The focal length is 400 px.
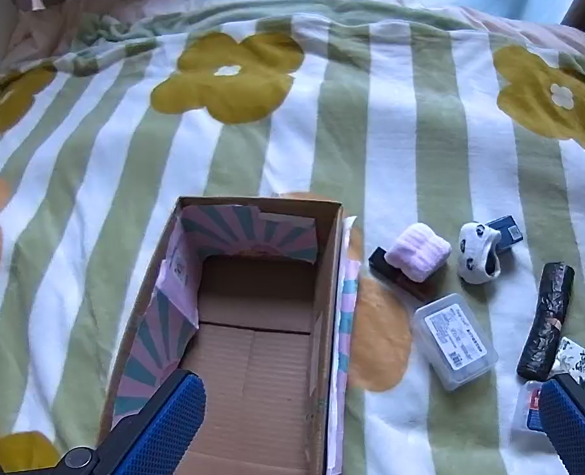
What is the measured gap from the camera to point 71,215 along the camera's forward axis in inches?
17.77

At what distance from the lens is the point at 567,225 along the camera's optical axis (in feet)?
1.171

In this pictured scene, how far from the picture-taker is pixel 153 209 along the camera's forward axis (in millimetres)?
432

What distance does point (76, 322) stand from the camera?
380mm

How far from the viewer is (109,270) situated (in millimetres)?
405

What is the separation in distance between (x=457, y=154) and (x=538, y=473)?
13.52 inches

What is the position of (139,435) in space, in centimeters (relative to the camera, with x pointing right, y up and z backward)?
(-3.8, -4.5, -8.1)

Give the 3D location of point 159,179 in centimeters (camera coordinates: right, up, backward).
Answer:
(-15.8, 7.1, -45.2)

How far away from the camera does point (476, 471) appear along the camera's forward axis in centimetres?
25.7

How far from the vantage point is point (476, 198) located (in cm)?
39.1

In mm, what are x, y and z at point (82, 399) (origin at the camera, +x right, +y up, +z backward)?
(-214, -146, -330)

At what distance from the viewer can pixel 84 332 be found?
37.1cm

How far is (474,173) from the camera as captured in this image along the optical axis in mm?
405
